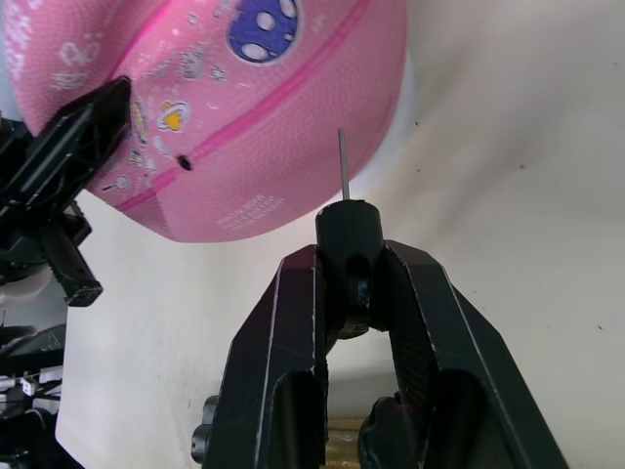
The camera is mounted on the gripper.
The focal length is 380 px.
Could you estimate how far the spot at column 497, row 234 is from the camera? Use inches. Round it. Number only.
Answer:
6
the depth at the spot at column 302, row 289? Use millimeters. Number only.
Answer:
74
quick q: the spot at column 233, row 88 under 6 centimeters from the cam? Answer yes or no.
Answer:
no
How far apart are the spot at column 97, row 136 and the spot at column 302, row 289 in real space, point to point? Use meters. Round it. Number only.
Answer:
0.13
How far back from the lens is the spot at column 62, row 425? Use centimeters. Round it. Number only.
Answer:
57
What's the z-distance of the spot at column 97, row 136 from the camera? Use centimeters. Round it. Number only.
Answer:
16
